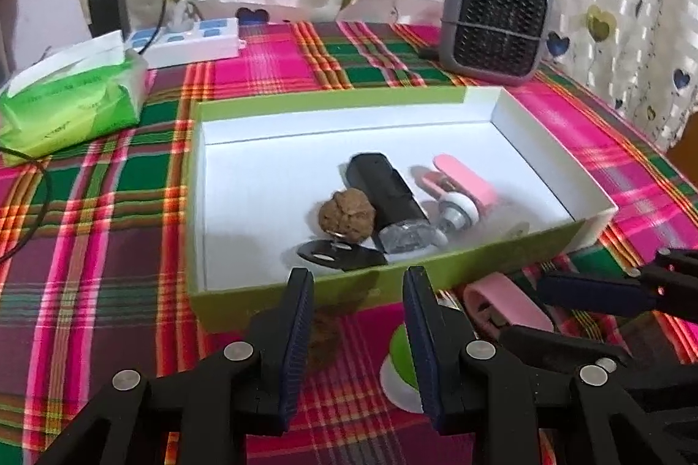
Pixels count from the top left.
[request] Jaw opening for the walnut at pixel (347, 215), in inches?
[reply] approx. 1 in
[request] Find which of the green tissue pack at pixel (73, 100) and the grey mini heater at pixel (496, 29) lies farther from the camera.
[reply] the grey mini heater
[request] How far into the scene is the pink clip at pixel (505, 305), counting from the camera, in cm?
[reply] approx. 16 cm
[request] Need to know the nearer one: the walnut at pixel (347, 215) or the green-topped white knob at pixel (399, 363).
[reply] the green-topped white knob
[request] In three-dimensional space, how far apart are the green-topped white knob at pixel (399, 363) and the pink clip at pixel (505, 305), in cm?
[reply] approx. 6 cm
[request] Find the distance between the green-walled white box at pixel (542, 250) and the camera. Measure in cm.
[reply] approx. 19 cm
